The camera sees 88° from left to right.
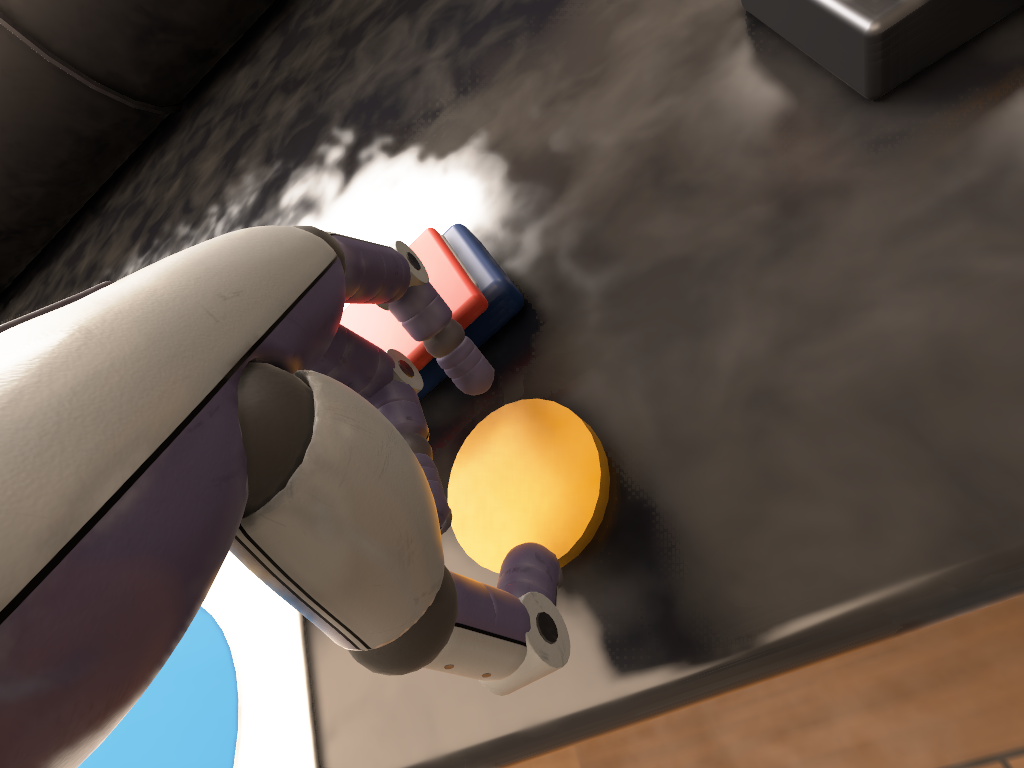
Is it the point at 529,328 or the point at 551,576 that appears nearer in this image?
the point at 551,576

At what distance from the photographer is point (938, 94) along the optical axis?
0.562ft

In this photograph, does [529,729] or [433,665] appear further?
[529,729]

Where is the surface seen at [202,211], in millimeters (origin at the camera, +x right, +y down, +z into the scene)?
(-296, -165, 502)

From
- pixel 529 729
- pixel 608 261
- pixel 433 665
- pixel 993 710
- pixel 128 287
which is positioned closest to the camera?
pixel 128 287

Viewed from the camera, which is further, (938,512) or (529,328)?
(529,328)

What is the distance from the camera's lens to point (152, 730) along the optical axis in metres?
0.249

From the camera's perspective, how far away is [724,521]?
156 mm

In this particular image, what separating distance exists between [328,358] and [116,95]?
0.684m

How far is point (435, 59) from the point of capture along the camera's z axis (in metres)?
0.368

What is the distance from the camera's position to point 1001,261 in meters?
0.144

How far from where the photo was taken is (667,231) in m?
0.207

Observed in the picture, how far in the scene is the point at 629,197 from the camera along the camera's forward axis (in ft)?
0.737

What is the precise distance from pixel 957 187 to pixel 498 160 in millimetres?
199

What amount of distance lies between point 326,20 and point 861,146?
54.1 centimetres

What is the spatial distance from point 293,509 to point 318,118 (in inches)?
17.84

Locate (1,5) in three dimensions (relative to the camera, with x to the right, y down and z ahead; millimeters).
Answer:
(-504, -374, 519)

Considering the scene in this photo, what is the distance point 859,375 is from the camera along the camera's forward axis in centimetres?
15.2

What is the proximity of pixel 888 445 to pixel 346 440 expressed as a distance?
0.141m

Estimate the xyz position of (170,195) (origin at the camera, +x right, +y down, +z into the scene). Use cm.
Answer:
(-37.5, -20.7, 57.7)

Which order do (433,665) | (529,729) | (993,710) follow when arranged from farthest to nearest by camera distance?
1. (993,710)
2. (529,729)
3. (433,665)

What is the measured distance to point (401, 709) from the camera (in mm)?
188

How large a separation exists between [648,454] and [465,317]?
8.9 cm
